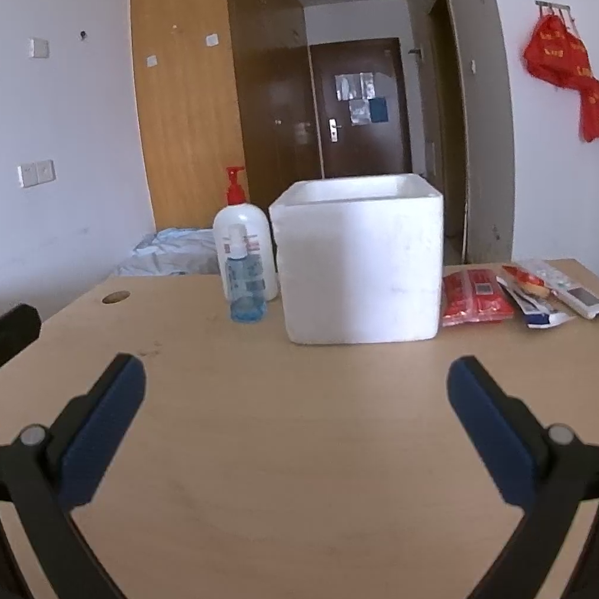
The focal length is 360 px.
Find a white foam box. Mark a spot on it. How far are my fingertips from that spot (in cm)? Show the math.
Where the fingertips would meet: pixel (298, 352), depth ≈ 12.9 cm
White foam box: pixel (358, 243), depth ≈ 34.7 cm
Forward = object depth - fingertip depth = 34.7 - 12.9 = 21.8 cm
Right of the fingertips ≈ 6.0 cm
Down from the fingertips ≈ -4.5 cm
Total distance = √(forward² + right² + down²) = √(21.8² + 6.0² + (-4.5)²) = 23.1 cm
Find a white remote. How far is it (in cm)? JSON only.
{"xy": [588, 305], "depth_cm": 33.5}
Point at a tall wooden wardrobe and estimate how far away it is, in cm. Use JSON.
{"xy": [217, 22], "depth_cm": 148.2}
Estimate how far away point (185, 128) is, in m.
1.694
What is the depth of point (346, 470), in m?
0.227
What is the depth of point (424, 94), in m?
3.226
